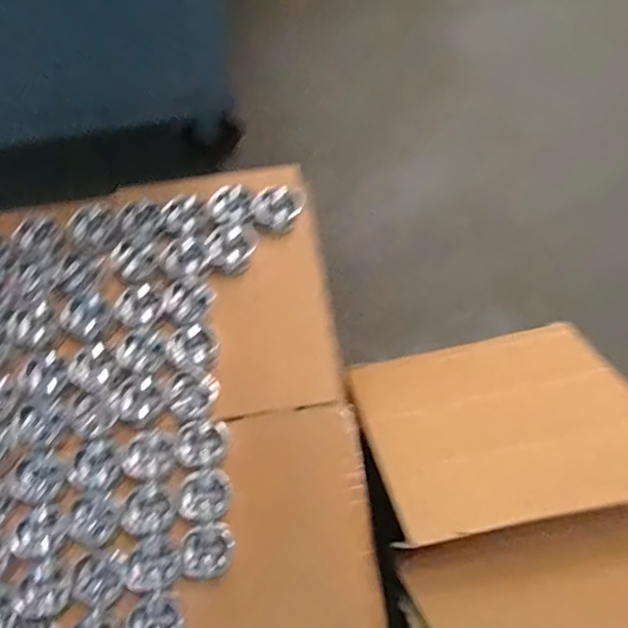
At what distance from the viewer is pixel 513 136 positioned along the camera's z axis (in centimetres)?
122.9

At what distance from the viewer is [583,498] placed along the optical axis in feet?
2.65

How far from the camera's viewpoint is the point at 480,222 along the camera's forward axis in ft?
3.80

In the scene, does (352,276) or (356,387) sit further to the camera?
(352,276)

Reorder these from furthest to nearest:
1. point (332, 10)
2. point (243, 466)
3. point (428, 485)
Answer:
point (332, 10) → point (243, 466) → point (428, 485)

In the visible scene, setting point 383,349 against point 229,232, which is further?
point 383,349

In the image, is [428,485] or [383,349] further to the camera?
[383,349]

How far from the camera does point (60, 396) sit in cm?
92.9

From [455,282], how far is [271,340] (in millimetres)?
431

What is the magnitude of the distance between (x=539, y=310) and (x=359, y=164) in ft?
1.65

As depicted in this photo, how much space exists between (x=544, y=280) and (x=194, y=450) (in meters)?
0.79

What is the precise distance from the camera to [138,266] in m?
1.00

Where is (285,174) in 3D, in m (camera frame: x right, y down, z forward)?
(-0.058, -0.285, 1.097)

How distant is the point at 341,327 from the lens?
118.2cm

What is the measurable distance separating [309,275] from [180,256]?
24.6cm

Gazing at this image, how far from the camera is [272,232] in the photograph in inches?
40.99

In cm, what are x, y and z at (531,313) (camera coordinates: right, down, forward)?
(45.6, -0.1, 114.6)

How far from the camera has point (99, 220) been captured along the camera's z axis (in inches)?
40.13

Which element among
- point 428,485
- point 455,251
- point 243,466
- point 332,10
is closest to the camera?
point 428,485

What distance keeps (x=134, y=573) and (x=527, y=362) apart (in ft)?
2.66

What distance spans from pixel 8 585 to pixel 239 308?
591mm

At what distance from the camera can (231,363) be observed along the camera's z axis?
100.2 cm

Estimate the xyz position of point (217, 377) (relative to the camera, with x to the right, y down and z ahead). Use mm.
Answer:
(-179, 118, 987)
